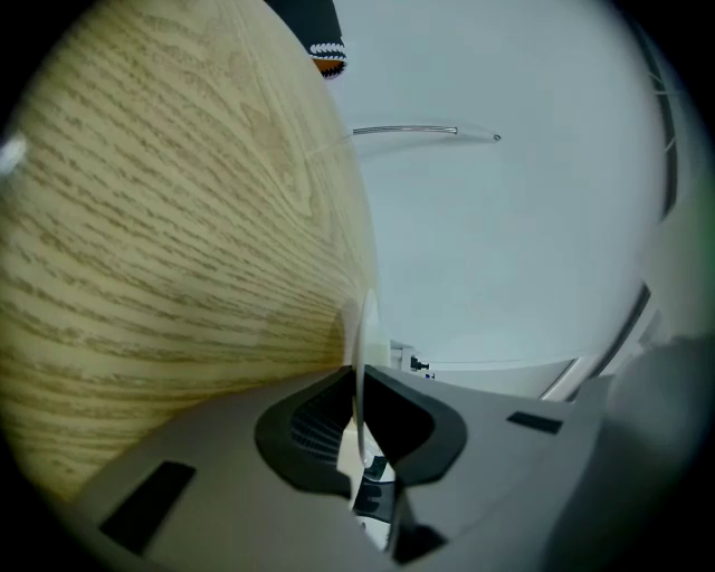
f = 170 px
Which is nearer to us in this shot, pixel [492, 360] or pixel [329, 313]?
Pixel [329, 313].

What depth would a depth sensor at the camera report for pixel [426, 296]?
That's 73.1 cm.

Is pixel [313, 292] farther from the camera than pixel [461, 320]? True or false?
false

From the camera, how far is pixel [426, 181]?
I'd estimate 50.2 cm.

